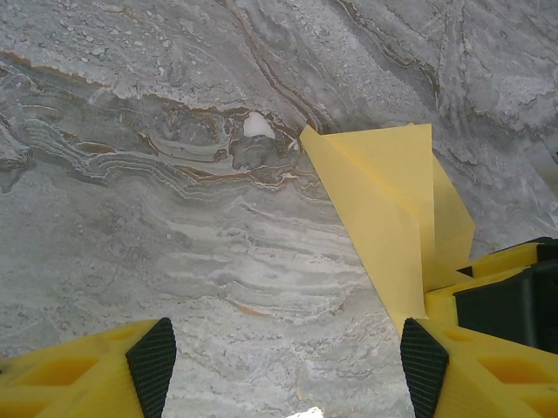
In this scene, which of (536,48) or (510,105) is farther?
(536,48)

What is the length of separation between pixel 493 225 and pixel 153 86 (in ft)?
1.010

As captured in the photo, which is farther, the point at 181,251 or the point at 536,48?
the point at 536,48

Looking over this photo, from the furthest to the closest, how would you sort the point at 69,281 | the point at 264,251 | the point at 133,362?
the point at 264,251 → the point at 69,281 → the point at 133,362

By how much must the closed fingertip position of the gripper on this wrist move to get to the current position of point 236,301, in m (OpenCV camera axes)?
(-0.027, 0.016, 0.096)

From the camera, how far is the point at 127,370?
68mm

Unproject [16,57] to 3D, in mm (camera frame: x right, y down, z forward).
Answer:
(-130, -74, 164)

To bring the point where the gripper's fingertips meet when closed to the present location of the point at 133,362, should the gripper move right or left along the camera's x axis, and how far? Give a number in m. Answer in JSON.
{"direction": "left", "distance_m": 0.032}

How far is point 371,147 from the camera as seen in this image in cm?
21.8

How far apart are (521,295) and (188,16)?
0.243 metres

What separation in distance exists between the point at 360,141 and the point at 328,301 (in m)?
0.104

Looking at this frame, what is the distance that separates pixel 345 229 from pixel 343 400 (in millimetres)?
106

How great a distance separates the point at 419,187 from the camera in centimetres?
21.7

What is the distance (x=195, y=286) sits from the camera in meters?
0.180

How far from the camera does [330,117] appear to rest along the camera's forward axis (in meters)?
0.250

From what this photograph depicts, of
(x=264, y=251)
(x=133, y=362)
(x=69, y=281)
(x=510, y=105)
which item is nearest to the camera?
(x=133, y=362)

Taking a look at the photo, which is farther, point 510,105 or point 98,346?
point 510,105

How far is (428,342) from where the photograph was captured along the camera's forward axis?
7.7 centimetres

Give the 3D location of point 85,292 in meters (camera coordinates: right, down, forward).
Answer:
(-0.091, 0.038, 0.157)

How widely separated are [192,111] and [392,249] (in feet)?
0.496

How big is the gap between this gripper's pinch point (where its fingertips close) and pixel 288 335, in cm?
11.2

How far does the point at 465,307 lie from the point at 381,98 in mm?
176

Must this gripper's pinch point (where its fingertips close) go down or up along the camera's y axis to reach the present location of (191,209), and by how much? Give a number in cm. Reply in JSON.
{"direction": "up", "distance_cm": 3.5}

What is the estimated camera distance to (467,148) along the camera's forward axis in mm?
323

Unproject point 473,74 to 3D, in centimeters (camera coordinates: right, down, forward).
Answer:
(20.2, -14.3, 35.8)

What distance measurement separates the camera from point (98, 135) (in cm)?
17.4

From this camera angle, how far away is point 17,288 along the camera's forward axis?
0.477 ft
